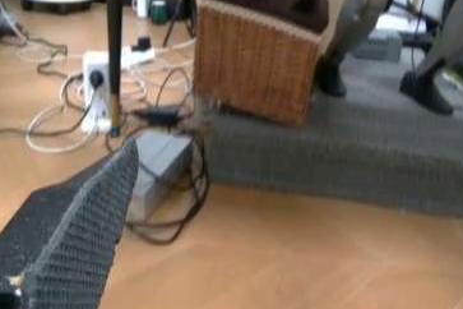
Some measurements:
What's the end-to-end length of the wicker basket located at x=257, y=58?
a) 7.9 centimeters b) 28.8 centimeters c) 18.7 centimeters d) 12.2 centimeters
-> b) 28.8 centimeters
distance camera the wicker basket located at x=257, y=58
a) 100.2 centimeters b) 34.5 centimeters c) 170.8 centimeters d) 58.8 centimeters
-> a) 100.2 centimeters
